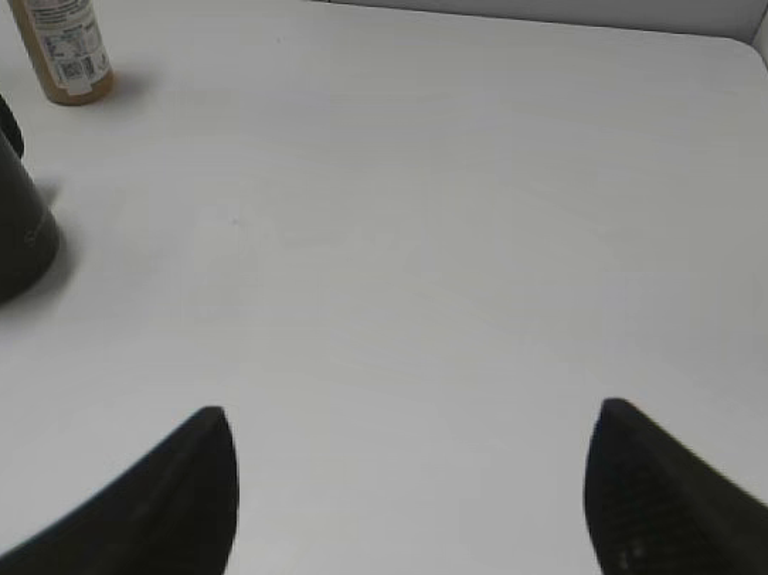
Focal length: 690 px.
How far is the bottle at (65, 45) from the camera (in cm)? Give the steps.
True size ≈ 5.0 cm
Edge pixels: (31, 58), (100, 32)
Size in pixels = sqrt((100 - 31)^2 + (58 - 32)^2) = 74 px
Depth = focal length * true size / size in pixels = 690 * 5.0 / 74 = 46.6 cm
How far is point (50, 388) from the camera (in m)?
0.366
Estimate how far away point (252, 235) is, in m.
0.443
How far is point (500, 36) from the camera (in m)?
0.610
